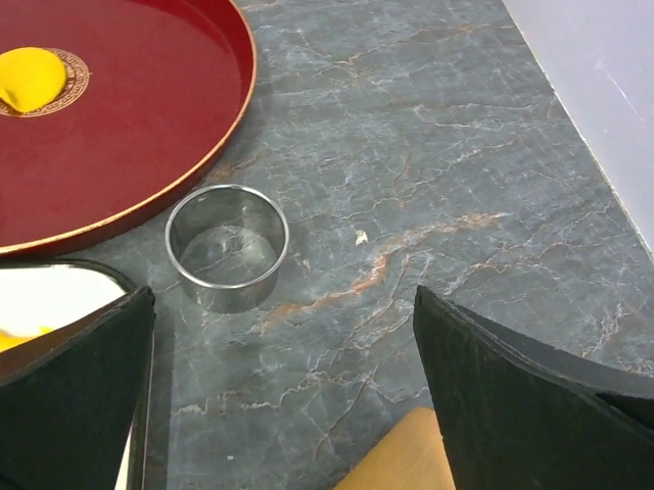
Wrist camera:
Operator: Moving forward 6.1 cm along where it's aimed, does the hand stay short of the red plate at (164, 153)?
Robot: Yes
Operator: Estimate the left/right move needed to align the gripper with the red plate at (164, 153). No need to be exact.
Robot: Left by 8 cm
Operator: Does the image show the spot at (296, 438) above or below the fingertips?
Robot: Below
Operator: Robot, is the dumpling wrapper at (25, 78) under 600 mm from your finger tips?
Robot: Yes
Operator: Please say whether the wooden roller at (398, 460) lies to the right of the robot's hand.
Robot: Yes
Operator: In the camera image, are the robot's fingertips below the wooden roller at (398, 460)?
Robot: No
